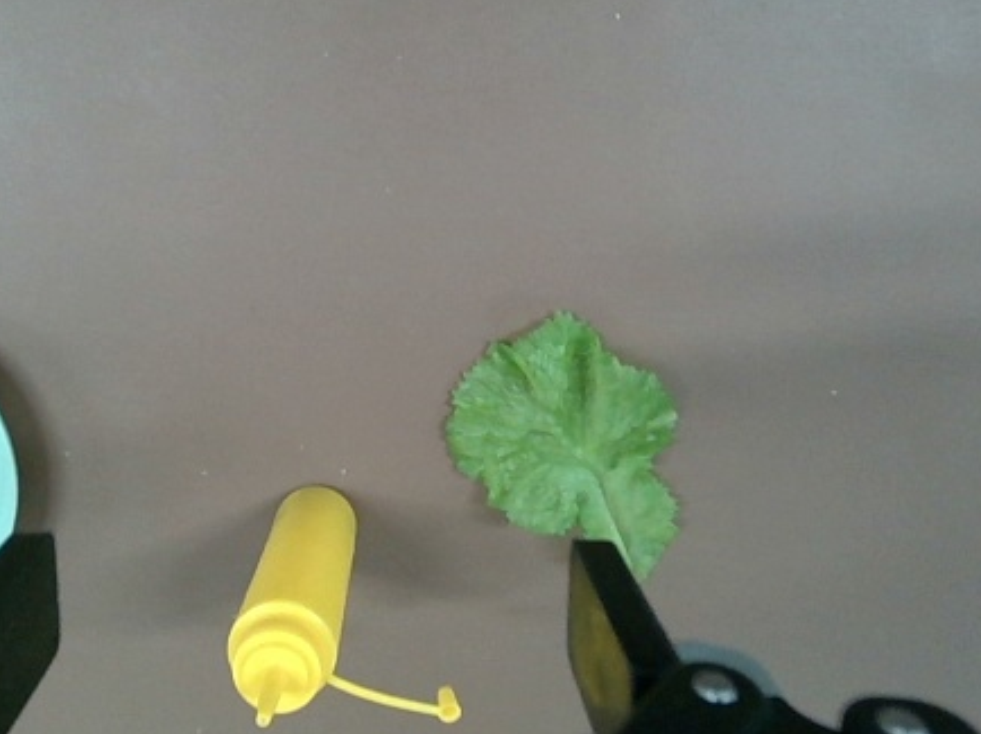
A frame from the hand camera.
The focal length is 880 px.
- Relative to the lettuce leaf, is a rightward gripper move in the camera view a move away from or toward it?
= toward
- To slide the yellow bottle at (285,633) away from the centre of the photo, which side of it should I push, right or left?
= right
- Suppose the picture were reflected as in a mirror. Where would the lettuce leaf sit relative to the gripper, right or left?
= left
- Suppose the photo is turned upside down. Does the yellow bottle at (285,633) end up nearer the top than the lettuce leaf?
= yes
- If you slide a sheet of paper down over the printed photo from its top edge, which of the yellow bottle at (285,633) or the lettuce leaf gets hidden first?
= the lettuce leaf
